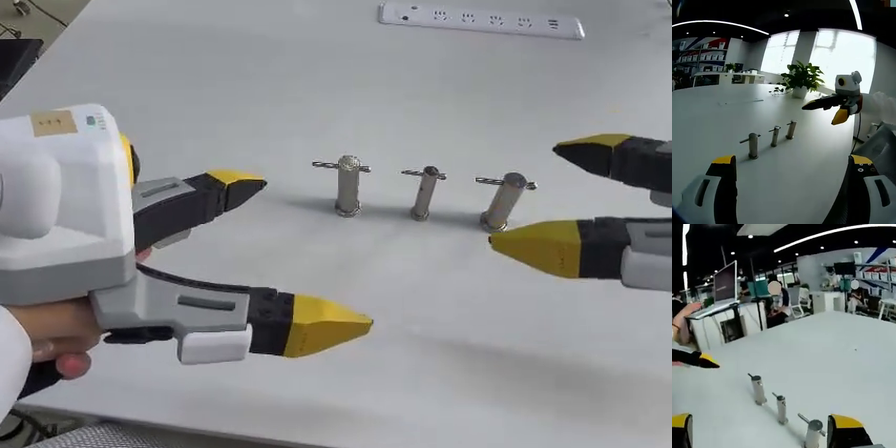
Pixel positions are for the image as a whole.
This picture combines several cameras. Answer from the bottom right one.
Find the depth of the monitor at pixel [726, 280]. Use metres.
0.795 m
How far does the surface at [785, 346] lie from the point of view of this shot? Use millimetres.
549 mm
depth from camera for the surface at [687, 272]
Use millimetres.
3761 mm
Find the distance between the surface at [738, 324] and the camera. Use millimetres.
991 mm
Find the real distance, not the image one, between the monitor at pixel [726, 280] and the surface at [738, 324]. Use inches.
13.3 in
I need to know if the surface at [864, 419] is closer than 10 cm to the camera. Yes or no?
no
